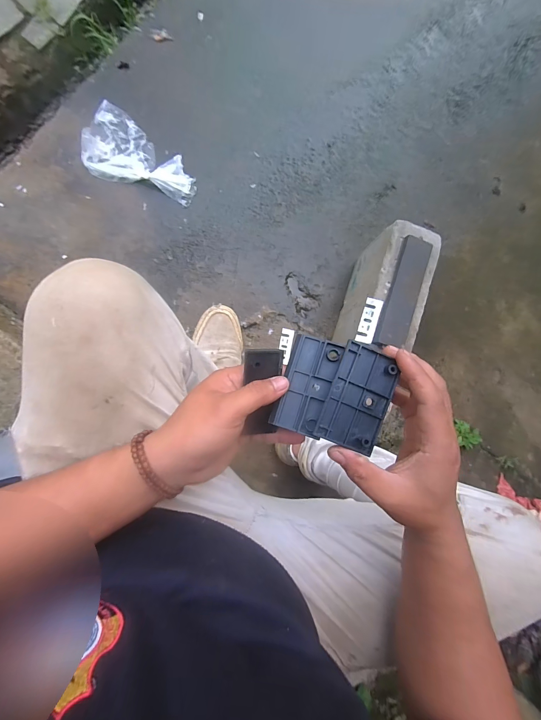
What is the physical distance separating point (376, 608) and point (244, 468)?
0.421 meters

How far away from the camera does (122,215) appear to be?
2.350 feet

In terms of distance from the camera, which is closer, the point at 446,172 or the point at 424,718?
the point at 424,718

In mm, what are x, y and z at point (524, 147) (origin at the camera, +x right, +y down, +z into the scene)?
(674, -564, 812)

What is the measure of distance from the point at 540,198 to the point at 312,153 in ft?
2.029

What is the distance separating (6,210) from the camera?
688 mm

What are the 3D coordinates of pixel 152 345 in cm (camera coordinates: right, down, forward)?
(-11.6, -1.5, 31.7)

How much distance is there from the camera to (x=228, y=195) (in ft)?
2.422

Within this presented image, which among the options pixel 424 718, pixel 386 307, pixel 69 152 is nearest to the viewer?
pixel 424 718

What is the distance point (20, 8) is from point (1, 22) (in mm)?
52

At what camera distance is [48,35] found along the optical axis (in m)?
0.712

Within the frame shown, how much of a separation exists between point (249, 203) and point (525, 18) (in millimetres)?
916

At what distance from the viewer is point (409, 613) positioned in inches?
11.47

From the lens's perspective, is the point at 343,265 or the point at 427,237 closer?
the point at 427,237

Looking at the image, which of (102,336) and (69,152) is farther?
(69,152)

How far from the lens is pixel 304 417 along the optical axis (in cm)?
26.7

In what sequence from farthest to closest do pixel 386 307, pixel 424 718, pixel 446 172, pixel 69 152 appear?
pixel 446 172 → pixel 69 152 → pixel 386 307 → pixel 424 718

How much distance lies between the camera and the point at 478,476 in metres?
0.755

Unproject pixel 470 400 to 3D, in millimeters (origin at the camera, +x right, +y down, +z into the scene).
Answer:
(499, 100, 764)

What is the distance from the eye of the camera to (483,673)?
0.860ft

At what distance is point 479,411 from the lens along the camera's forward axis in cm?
76.0

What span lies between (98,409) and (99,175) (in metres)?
0.640

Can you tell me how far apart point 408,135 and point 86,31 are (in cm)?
78.5
